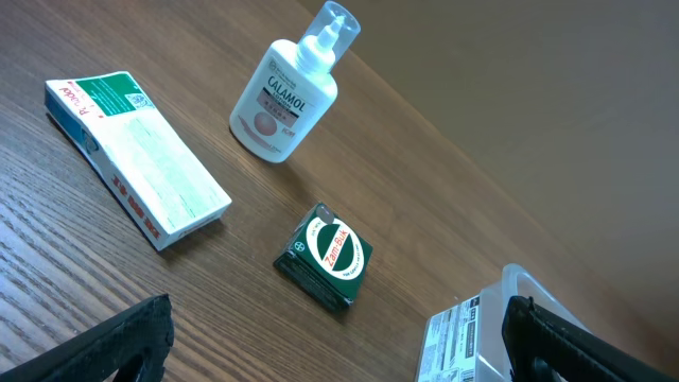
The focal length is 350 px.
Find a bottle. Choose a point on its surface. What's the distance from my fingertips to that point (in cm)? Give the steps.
Where the fingertips would meet: pixel (336, 313), depth ~ 9.5 cm
Bottle: pixel (289, 96), depth ~ 26.0 cm
Ahead = object depth - fingertip depth = 26.0 - 9.5 = 16.5 cm
Right of the fingertips ~ -3.8 cm
Down from the fingertips ~ -10.6 cm
Total distance = sqrt(ahead**2 + right**2 + down**2) = sqrt(16.5**2 + (-3.8)**2 + (-10.6)**2) = 20.0 cm
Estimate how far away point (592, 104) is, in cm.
52.5
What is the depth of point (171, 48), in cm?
32.0
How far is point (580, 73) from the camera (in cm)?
50.6
